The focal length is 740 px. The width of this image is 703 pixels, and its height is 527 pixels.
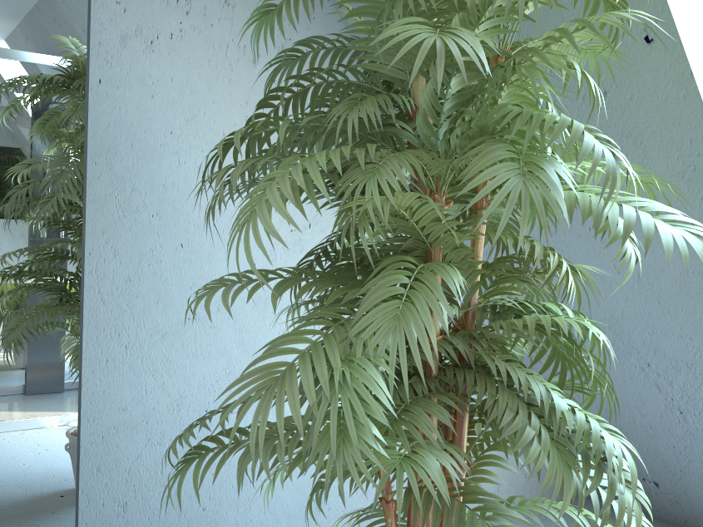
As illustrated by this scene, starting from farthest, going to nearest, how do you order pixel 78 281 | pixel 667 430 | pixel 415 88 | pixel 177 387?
pixel 667 430 → pixel 177 387 → pixel 78 281 → pixel 415 88

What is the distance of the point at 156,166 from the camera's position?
2.16 metres

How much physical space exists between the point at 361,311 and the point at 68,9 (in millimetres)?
1428

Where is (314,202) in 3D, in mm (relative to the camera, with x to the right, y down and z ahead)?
(-60, -97, 1170)

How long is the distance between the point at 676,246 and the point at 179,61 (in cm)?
155

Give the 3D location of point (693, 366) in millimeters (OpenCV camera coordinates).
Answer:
(1083, 325, 2385)

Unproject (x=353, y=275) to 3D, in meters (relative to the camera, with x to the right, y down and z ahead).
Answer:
(0.00, 0.02, 1.54)

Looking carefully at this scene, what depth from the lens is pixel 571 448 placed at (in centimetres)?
122

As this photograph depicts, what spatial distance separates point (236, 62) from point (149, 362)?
3.17 feet

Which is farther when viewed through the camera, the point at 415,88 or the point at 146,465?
the point at 146,465

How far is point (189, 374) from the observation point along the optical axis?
88.6 inches

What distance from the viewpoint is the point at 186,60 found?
220 cm

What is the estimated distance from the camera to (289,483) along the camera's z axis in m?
2.48

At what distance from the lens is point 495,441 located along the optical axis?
1.54 metres

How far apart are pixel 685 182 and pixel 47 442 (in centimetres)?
187

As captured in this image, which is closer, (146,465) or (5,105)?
(5,105)

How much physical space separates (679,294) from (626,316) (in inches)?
9.8

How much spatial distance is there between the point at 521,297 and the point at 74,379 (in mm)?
1260

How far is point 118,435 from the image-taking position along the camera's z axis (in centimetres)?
213

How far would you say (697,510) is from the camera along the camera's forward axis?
286cm

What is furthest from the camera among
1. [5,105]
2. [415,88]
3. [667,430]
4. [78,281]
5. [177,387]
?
[667,430]

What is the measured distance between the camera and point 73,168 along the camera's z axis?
2043mm

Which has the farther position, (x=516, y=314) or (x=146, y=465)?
(x=146, y=465)
